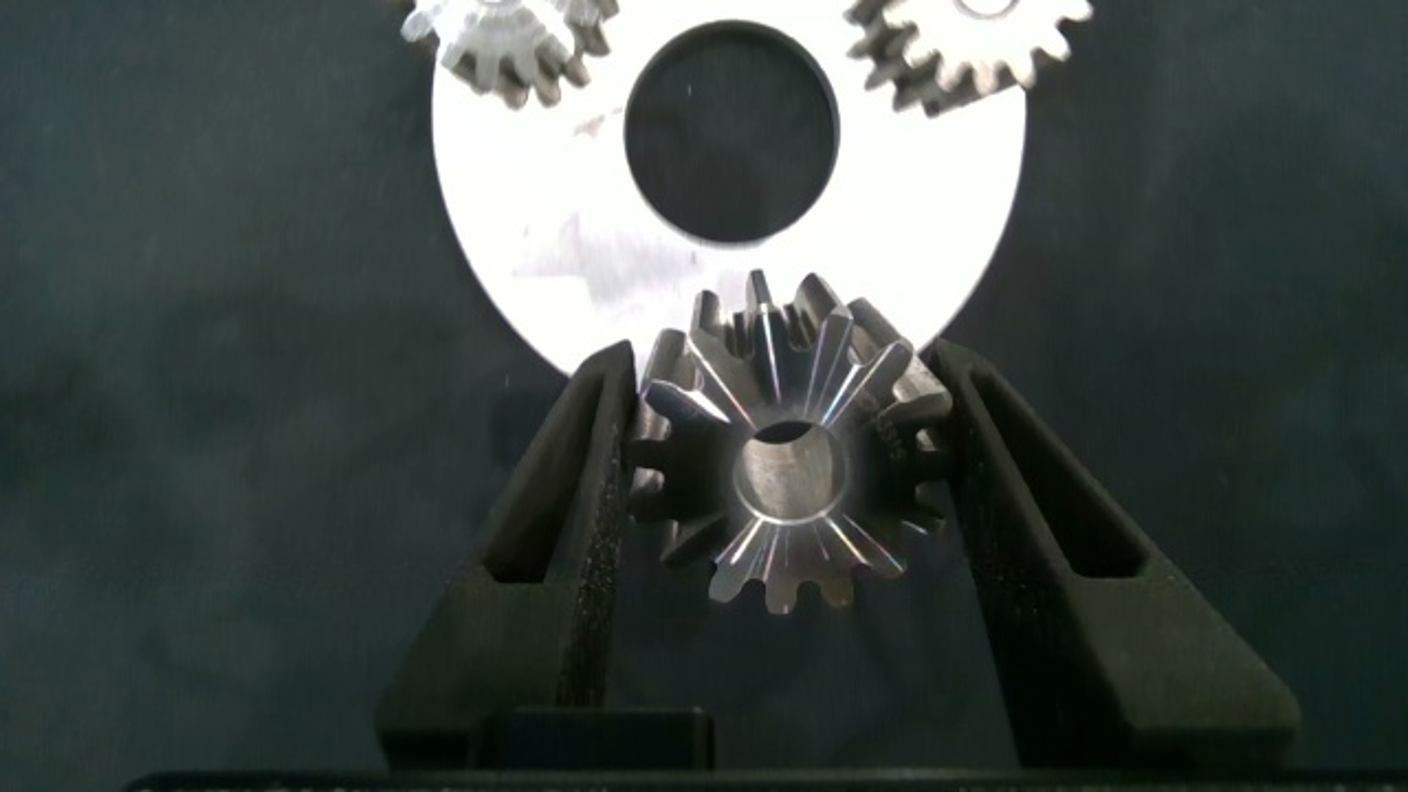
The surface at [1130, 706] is 131 millimeters above the work surface.
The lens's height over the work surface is 185 millimeters.
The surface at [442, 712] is 128 millimeters above the work surface.
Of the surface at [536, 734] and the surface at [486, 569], the surface at [486, 569] is lower.
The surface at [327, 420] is 0 millimeters above the work surface.
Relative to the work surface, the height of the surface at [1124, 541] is 112 millimeters.
